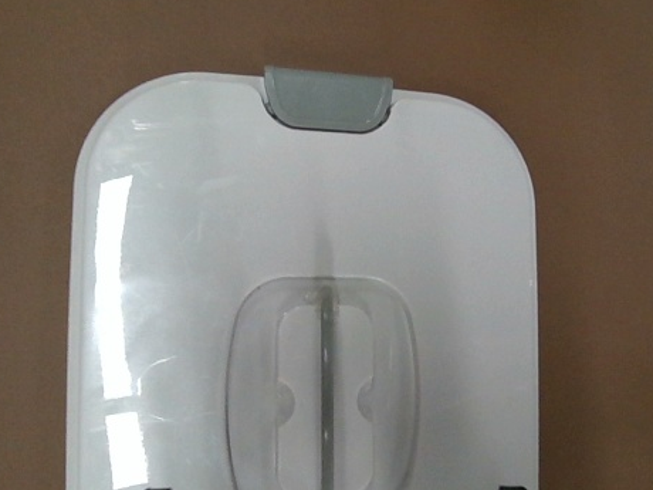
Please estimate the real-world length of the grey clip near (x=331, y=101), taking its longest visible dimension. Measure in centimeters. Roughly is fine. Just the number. 6
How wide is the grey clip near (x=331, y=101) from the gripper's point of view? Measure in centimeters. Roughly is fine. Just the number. 3
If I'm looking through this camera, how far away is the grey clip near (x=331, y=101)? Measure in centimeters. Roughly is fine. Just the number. 27
